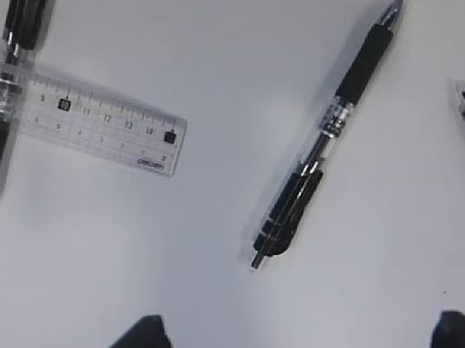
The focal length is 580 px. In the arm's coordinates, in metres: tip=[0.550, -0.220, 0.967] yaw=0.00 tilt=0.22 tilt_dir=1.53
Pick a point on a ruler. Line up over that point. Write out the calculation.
Ruler: pixel (63, 111)
Going straight down, the gripper lands at: (286, 190)
Gap right in the image ≈ -0.105 m
Gap up in the image ≈ 0.037 m
Image right, in the arm's axes = (cos(yaw), sin(yaw)) = (cos(0.00), sin(0.00)) = (1.000, 0.000)
Image up, in the arm's axes = (-sin(yaw), cos(yaw)) = (0.000, 1.000)
Move = gap right × image right + gap up × image up = -0.105 × (1.000, 0.000) + 0.037 × (0.000, 1.000) = (-0.105, 0.037) m
New position = tip + move = (0.550, -0.220) + (-0.105, 0.037) = (0.445, -0.183) m
Length of the move = √((-0.105)² + 0.037²) = 0.111 m
Lined up to begin with (within 0.02 m)? 0.111 ≥ 0.02, so no
